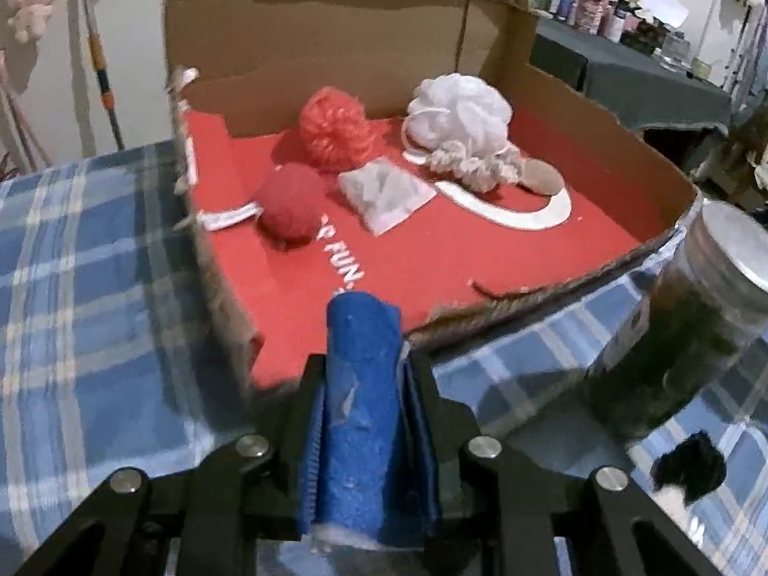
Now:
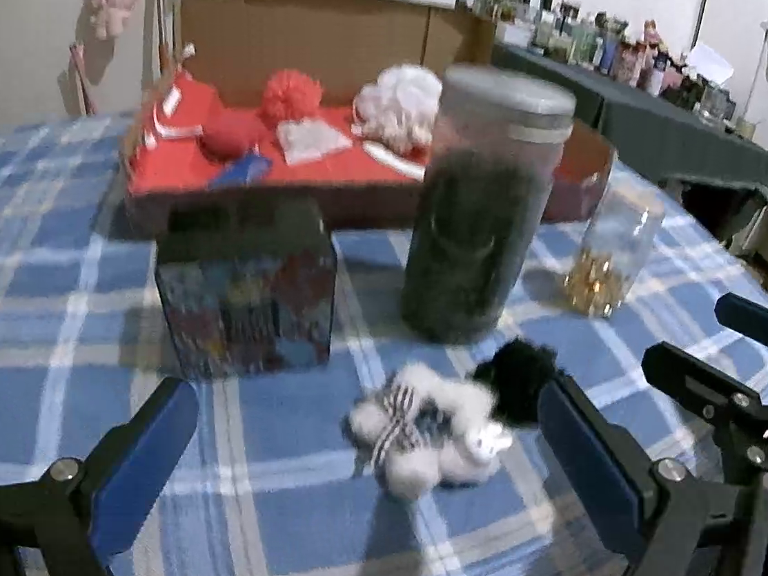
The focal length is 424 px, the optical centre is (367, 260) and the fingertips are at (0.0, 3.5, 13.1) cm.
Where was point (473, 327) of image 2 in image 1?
[651, 428]
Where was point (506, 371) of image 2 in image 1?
[693, 472]
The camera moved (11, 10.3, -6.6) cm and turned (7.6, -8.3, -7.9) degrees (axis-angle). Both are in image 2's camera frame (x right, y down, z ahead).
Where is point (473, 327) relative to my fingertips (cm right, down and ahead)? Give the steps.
In image 1: (651, 428)
Lens distortion: too large to triangulate
Estimated depth ≈ 20.6 cm
Right of the camera ≈ 5.3 cm
Down from the camera ≈ 3.4 cm
Offset = (right, down, depth) - fingertips = (5.3, 3.4, 20.6) - (0.0, 3.5, 13.1) = (5.3, -0.1, 7.5) cm
Between the fingers? no
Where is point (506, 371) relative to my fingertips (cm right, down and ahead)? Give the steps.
In image 1: (693, 472)
Lens distortion: too large to triangulate
Estimated depth ≈ 17.4 cm
Right of the camera ≈ 6.1 cm
Down from the camera ≈ 4.9 cm
Offset = (right, down, depth) - fingertips = (6.1, 4.9, 17.4) - (0.0, 3.5, 13.1) = (6.1, 1.4, 4.3) cm
Between the fingers? no
